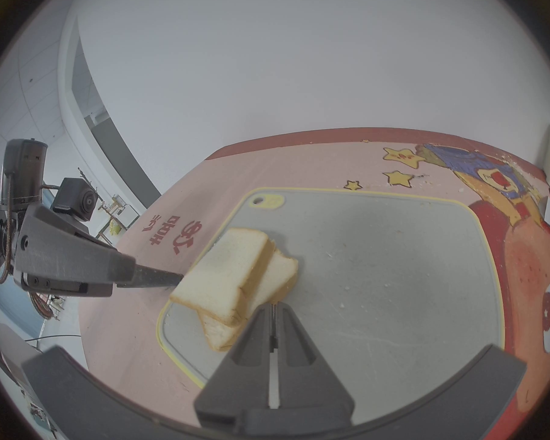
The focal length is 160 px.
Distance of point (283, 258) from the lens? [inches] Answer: 4.4 in.
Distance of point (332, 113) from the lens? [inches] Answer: 12.2 in.
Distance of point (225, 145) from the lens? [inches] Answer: 19.5 in.
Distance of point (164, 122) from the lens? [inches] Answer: 20.3 in.
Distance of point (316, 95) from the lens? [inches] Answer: 11.6 in.
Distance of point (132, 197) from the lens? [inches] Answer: 70.2 in.
